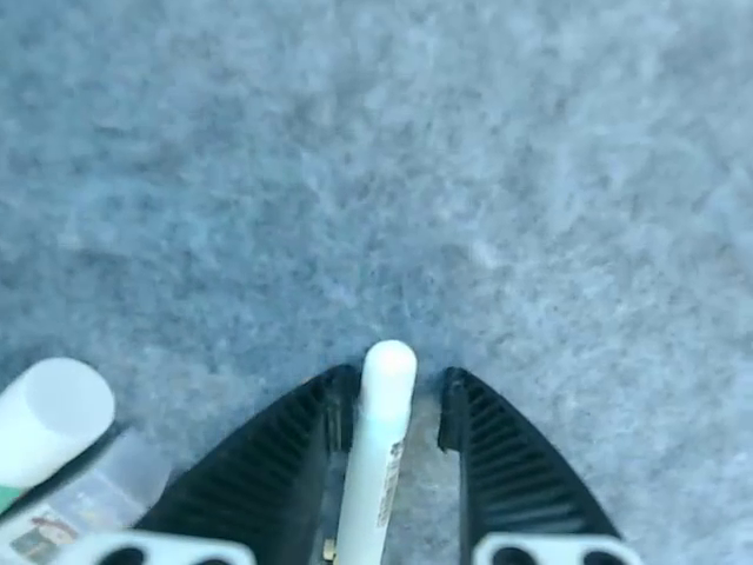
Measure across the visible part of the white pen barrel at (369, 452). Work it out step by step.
Real size ~ 1.1 cm
Edge pixels: (350, 449), (400, 458)
Size in pixels = sqrt((400 - 350)**2 + (458 - 449)**2) = 51 px
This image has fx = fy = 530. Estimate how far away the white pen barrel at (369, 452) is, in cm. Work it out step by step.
Depth = focal length * real size / size in pixels = 530 * 1.1 / 51 = 11.4 cm
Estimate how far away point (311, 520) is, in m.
0.10
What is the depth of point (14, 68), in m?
0.09
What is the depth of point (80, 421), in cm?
11.3
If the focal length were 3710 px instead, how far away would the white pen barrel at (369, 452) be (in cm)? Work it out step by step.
Depth = focal length * real size / size in pixels = 3710 * 1.1 / 51 = 80.0 cm
